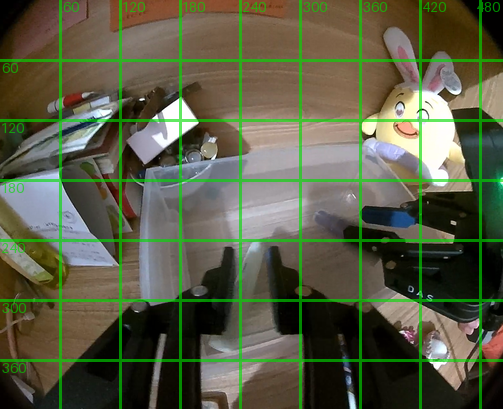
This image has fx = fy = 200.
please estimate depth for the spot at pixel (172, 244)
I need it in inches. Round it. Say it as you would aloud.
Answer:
seven inches
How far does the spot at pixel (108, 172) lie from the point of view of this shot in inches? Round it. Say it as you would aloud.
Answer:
six inches
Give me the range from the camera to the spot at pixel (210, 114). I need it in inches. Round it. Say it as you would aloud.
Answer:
ten inches
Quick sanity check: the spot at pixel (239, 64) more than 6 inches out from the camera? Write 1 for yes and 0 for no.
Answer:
1
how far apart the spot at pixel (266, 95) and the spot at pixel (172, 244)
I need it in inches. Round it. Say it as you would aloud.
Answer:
nine inches
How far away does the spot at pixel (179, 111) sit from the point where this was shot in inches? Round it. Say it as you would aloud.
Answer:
seven inches
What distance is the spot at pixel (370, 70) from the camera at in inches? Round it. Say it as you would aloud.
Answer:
nine inches
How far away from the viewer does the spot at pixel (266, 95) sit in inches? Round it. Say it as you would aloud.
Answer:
ten inches
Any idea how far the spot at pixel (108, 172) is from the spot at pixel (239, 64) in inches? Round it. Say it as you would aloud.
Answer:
eight inches
